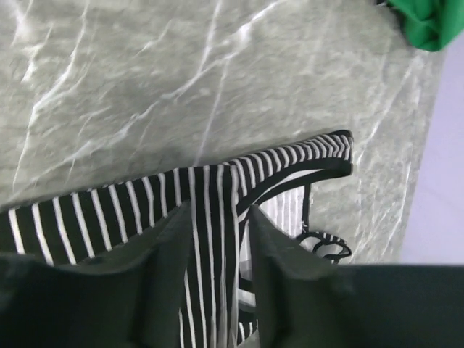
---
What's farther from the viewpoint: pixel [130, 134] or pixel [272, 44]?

In terms of distance to the camera, between pixel [130, 134] and pixel [272, 44] the larger belongs to pixel [272, 44].

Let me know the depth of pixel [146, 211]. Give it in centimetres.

Seen from the camera, pixel [146, 211] lies at a depth of 18.8 centimeters.

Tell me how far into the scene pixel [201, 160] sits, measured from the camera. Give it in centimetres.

The distance from the camera to pixel [201, 160] comes out to 22.3 centimeters.

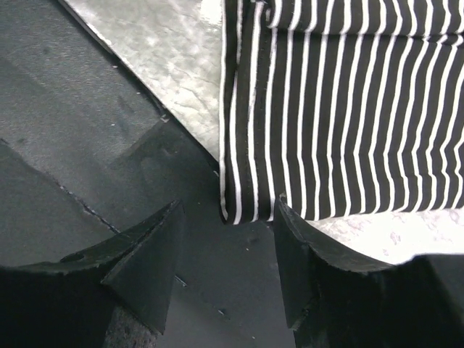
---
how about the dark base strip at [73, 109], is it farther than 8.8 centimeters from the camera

yes

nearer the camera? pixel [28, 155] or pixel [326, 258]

Measured from the camera, the closer of pixel [28, 155] and pixel [326, 258] is pixel [326, 258].

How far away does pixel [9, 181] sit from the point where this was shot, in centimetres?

The scene depth at pixel [9, 181] is 14.0 centimeters.

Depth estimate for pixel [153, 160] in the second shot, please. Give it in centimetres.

Pixel [153, 160] in the second shot has a depth from the camera of 15.2 centimeters.

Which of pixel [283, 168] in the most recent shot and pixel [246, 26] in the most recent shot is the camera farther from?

When pixel [283, 168] in the most recent shot and pixel [246, 26] in the most recent shot are compared by camera distance, the farther is pixel [283, 168] in the most recent shot.

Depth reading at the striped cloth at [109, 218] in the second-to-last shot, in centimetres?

Seen from the camera, the striped cloth at [109, 218] in the second-to-last shot lies at a depth of 18.0 centimeters.

